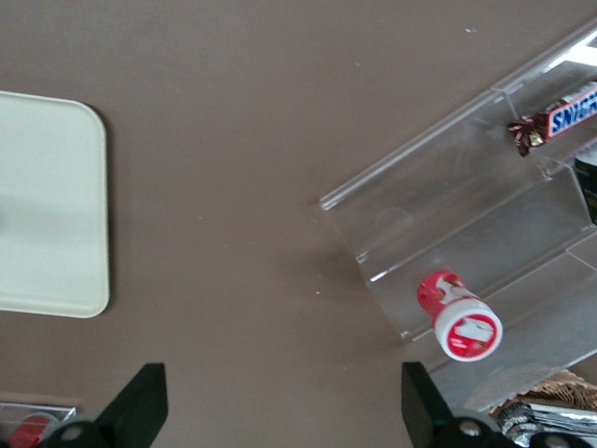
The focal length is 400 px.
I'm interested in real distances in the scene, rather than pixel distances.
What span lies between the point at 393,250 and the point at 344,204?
3.41 inches

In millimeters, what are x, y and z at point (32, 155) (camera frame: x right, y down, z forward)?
(-300, -77, 460)

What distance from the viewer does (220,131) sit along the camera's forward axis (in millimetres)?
455

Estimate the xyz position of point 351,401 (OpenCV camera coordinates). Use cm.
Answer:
(7.7, 25.6, 57.2)

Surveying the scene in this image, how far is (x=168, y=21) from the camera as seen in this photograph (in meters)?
0.419

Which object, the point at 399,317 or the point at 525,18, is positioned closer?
the point at 525,18

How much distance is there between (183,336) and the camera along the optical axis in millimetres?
536

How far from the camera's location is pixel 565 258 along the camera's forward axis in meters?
0.482

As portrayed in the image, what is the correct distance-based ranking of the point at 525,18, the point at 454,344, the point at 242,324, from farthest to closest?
1. the point at 242,324
2. the point at 525,18
3. the point at 454,344

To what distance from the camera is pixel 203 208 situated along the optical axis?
18.97 inches

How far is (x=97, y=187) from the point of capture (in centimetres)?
47.1

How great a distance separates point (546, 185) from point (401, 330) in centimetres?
24.9

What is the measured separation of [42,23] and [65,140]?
11.8cm

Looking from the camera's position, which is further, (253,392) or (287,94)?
(253,392)

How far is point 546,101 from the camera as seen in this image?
1.450 feet

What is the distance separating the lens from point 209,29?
16.62 inches

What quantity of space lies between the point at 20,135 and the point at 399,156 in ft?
1.400
